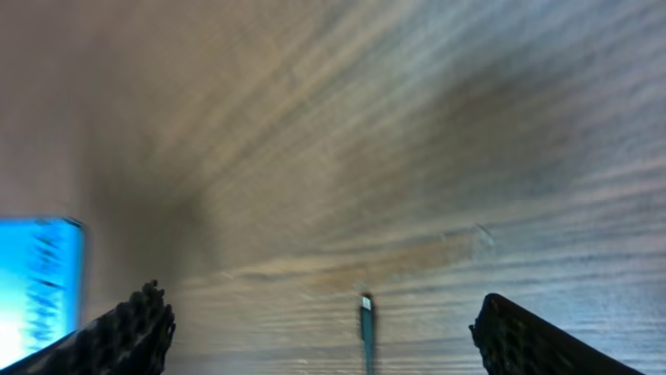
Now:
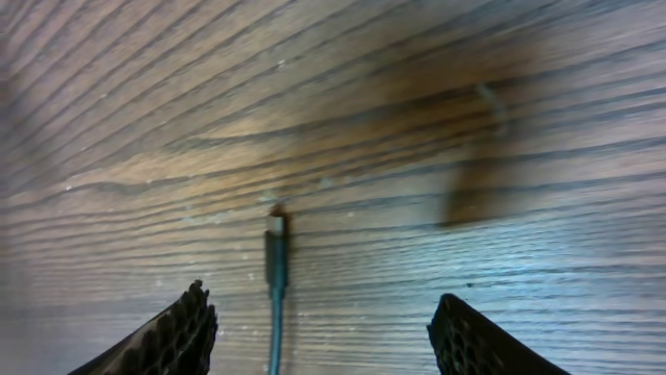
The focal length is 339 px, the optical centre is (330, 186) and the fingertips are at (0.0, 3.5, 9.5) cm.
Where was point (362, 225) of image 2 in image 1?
[418, 302]
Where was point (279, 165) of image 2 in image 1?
[365, 266]
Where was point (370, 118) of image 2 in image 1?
[418, 241]
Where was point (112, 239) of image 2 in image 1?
[254, 309]
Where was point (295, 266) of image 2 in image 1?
[377, 328]
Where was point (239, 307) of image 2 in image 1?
[340, 356]
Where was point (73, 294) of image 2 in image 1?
[220, 346]
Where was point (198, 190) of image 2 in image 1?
[314, 279]
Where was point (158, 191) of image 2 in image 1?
[288, 280]
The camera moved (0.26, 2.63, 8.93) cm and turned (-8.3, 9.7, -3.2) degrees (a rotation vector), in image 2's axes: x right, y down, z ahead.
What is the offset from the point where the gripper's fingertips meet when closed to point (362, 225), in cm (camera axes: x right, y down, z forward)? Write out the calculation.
In image 1: (418, 302)
Lens distortion: small
Corrected for the turn = (418, 302) rotated by (8.3, -9.7, 3.2) degrees = (352, 250)
Shift in y = 250 - 225 = 25 px
Pixels from centre = 250 - 186 = 64 px
Depth = (focal length * move down - pixels from centre * move ahead) / shift = (339 * 2.63 - 64 * 8.93) / 25 = (891.57 - 571.52) / 25 = 320.05 / 25 = 12.8 cm
Right of the camera = (x - centre x) * depth / focal length = (362 - 330) * 12.8 / 339 = 1.2 cm
Down from the camera = (y - centre y) * depth / focal length = (225 - 186) * 12.8 / 339 = 1.5 cm
From the fingertips = (right, down, depth) - fingertips = (1.2, 1.5, 12.8) - (0.0, 3.5, 9.5) = (1.2, -2.0, 3.3) cm
Is that point where the fingertips would close? no
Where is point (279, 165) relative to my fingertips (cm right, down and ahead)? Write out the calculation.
In image 1: (365, 266)
Lens distortion: small
Corrected for the turn = (365, 266) rotated by (8.3, -9.7, 3.2) degrees = (304, 216)
Shift in y = 216 - 165 = 51 px
Pixels from centre = 216 - 186 = 30 px
Depth = (focal length * move down - pixels from centre * move ahead) / shift = (339 * 2.63 - 30 * 8.93) / 51 = (891.57 - 267.9) / 51 = 623.67 / 51 = 12.2 cm
Right of the camera = (x - centre x) * depth / focal length = (279 - 330) * 12.2 / 339 = -1.8 cm
Down from the camera = (y - centre y) * depth / focal length = (165 - 186) * 12.2 / 339 = -0.8 cm
From the fingertips = (right, down, depth) - fingertips = (-1.8, -0.8, 12.2) - (0.0, 3.5, 9.5) = (-1.8, -4.3, 2.7) cm
Is that point where the fingertips would close? no
